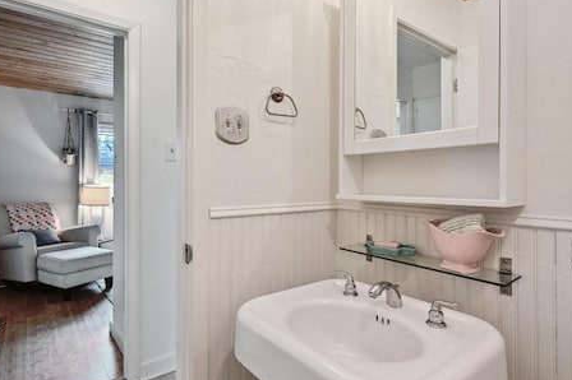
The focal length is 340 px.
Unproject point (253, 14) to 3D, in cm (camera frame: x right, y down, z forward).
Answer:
(-12, -64, 121)

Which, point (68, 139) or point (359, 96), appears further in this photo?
point (68, 139)

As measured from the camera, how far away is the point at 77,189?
15.9 ft

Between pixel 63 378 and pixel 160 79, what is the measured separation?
182 centimetres

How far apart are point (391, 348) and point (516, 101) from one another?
780 mm

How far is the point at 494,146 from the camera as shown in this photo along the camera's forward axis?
0.97m

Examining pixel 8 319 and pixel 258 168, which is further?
pixel 8 319

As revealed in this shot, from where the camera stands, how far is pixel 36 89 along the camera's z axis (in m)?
4.45

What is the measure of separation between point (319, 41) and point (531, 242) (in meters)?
1.04

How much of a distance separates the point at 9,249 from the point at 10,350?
5.06 ft

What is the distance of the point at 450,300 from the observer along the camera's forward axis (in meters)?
1.11

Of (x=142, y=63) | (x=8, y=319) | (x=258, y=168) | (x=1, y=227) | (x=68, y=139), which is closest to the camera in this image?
(x=258, y=168)

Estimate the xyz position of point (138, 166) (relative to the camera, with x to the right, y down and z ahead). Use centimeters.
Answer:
(-85, -14, 196)

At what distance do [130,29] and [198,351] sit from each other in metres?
1.72

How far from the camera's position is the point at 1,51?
9.78 feet

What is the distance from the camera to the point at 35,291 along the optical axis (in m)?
3.64

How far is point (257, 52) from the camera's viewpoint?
4.01ft

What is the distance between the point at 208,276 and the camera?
115 cm

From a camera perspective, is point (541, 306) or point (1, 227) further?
point (1, 227)

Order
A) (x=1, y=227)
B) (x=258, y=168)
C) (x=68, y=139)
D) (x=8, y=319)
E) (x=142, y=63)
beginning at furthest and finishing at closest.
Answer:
(x=68, y=139) → (x=1, y=227) → (x=8, y=319) → (x=142, y=63) → (x=258, y=168)

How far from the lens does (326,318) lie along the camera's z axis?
1120 mm

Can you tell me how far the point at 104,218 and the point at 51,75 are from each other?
83.4 inches

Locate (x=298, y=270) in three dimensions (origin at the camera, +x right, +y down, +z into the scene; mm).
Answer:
(50, 320, 1367)
